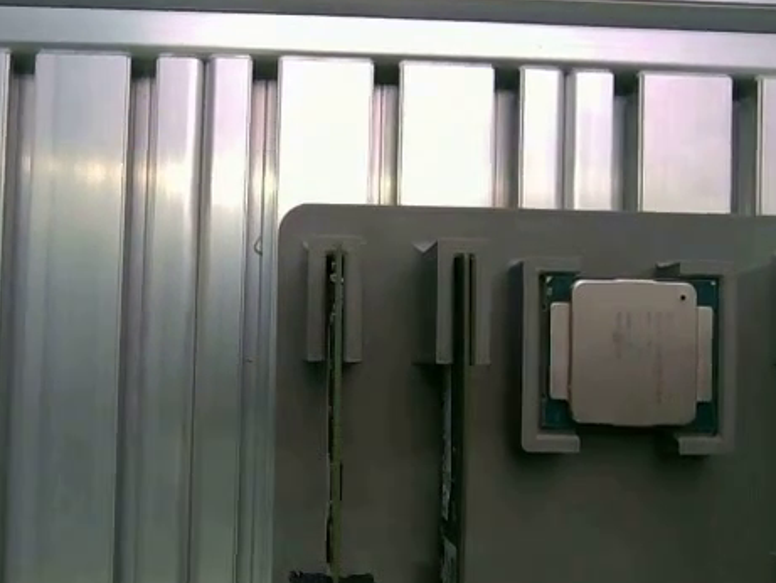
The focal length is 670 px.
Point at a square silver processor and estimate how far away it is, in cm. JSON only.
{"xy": [633, 329], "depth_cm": 19.5}
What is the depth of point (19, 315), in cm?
21.3
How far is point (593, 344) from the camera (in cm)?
19.5
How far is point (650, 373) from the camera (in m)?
0.195
